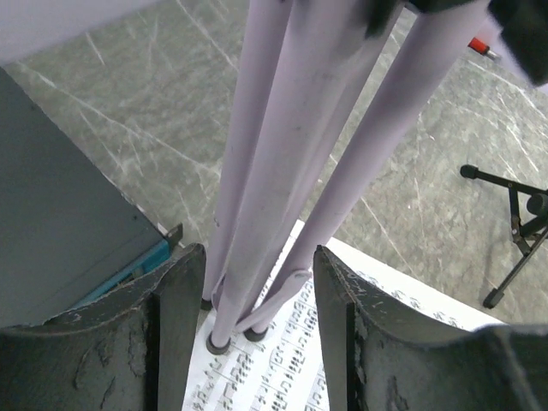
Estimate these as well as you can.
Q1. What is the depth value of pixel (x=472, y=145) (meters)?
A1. 0.507 m

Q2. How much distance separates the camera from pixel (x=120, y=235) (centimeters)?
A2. 29.9 cm

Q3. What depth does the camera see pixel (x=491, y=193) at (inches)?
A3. 18.3 in

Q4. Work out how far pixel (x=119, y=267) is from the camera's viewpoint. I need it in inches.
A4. 11.2 in

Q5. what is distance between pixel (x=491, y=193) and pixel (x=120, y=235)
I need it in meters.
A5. 0.435 m

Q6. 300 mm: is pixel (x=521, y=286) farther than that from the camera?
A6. yes

